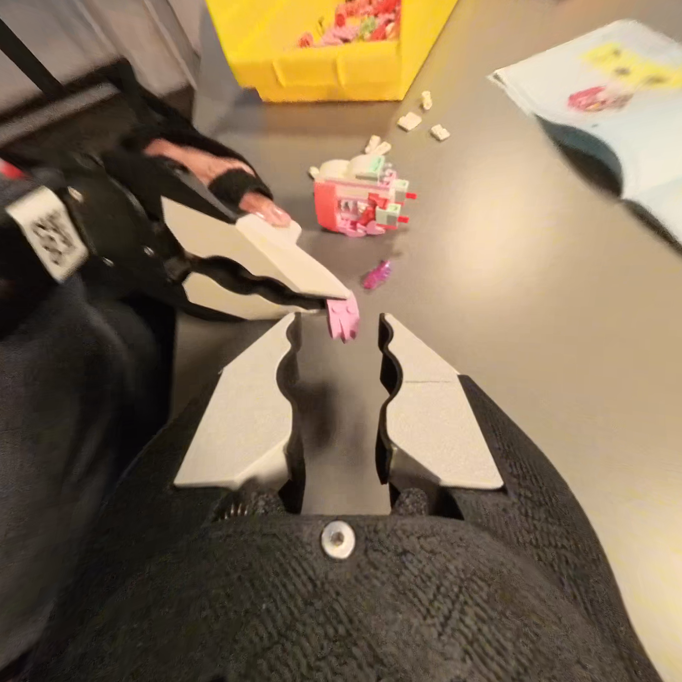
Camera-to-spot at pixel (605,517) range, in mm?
I'd estimate 132 mm.

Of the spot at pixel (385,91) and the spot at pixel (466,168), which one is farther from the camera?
The more distant is the spot at pixel (385,91).

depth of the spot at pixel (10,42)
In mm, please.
That's 1092 mm.

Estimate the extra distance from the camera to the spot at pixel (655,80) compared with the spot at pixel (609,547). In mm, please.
Looks like 93 mm.

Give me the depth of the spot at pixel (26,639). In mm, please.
It's 204 mm away.

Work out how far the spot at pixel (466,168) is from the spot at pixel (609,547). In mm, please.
Around 263 mm, point to point.

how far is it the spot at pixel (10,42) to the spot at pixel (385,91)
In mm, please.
Somewhere around 1772 mm.

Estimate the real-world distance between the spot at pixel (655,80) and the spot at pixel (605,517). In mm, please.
That's roughly 320 mm.

